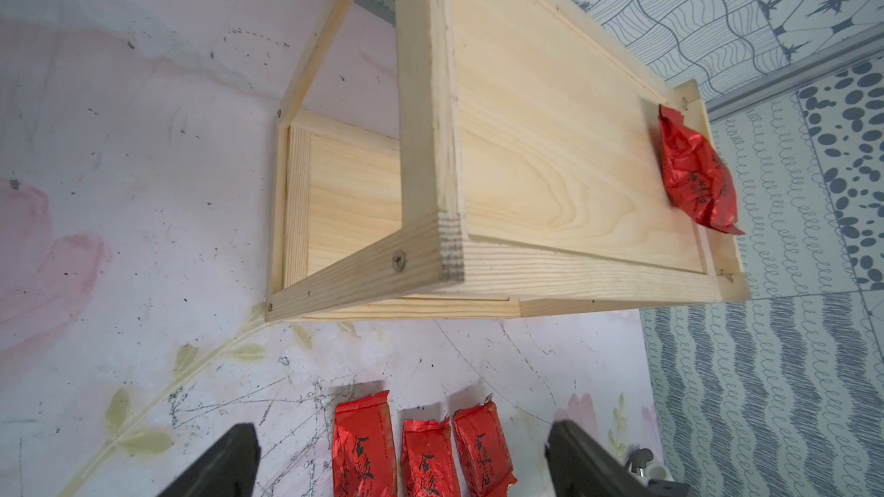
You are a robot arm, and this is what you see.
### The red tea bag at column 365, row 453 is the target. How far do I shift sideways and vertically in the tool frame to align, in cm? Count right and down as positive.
(-3.2, 17.9)

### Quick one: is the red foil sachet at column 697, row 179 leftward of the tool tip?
No.

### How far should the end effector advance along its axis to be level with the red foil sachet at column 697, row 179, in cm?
16.9

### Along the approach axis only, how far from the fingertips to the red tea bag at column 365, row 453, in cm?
11.6

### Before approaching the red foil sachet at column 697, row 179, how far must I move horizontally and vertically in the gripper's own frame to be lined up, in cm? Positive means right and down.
(20.9, -2.5)

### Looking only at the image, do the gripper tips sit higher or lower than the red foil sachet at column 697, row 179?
Lower.

